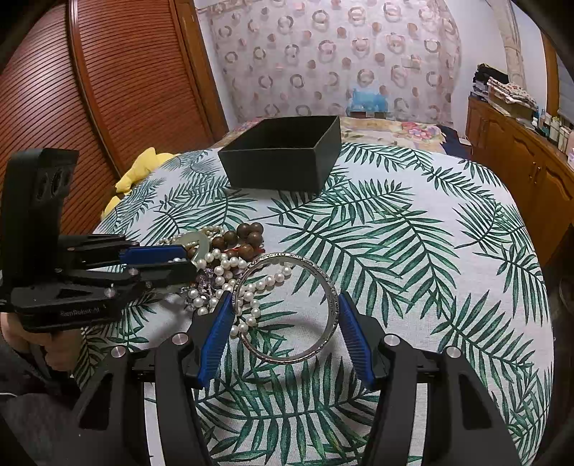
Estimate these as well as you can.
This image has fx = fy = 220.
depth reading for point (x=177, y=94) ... 0.965 m
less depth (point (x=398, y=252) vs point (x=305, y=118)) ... point (x=398, y=252)
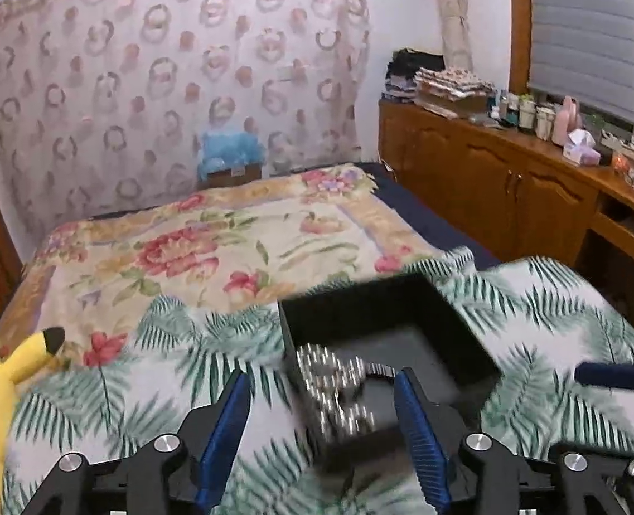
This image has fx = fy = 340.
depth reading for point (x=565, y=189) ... 1.029 m
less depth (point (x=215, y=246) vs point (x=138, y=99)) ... point (x=215, y=246)
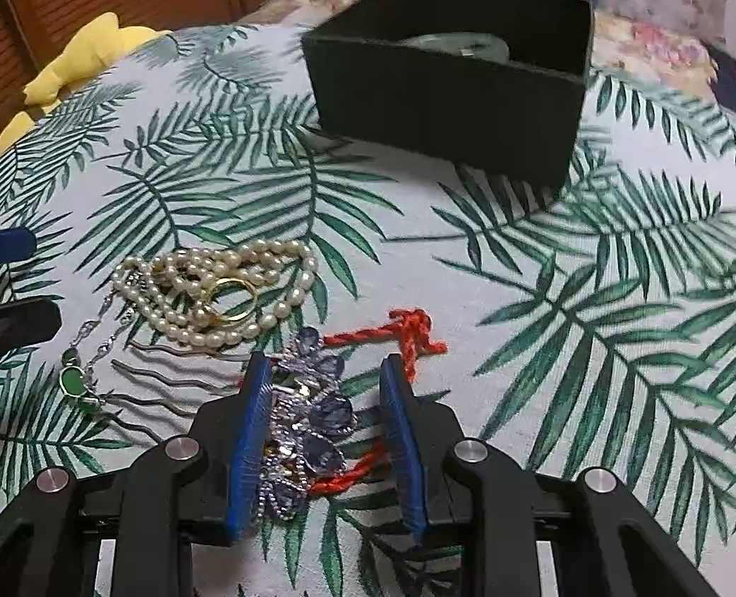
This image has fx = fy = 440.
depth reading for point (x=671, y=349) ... 0.131 m
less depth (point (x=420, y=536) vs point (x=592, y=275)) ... point (x=420, y=536)
